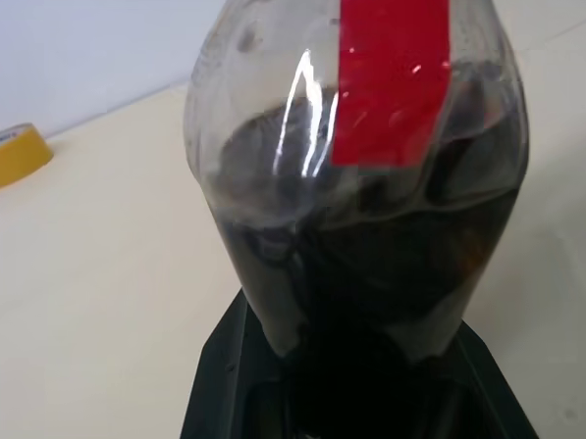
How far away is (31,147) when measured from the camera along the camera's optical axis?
1.470 ft

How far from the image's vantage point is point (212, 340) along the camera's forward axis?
6.9 cm

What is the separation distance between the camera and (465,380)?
0.210 feet

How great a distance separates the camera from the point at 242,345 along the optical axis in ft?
0.215

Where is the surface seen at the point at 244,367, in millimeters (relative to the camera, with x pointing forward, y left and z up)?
(62, 8, -24)

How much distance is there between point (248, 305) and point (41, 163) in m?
0.490

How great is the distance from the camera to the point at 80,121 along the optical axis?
555 millimetres

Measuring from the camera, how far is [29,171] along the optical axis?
1.471 ft

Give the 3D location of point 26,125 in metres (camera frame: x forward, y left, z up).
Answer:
(0.465, 0.320, 0.113)

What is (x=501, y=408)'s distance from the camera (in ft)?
0.200

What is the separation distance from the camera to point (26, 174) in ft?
1.470

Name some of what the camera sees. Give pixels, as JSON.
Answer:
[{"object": "red label strip", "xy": [393, 75]}, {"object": "bottle", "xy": [359, 183]}, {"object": "drink", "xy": [374, 271]}]
